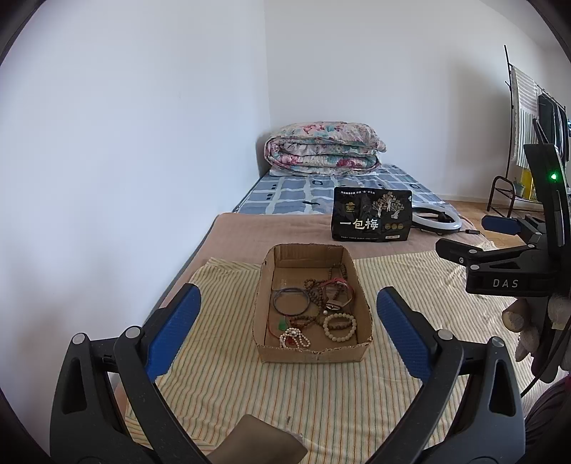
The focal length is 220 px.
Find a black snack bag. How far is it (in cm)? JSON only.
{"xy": [369, 215], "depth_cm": 58.5}
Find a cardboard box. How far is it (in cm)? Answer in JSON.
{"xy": [290, 263], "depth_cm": 50.3}
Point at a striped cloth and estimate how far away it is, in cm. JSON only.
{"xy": [343, 408], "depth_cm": 21.8}
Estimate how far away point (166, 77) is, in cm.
38.6
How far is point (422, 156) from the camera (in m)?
1.621
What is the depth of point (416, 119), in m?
1.481
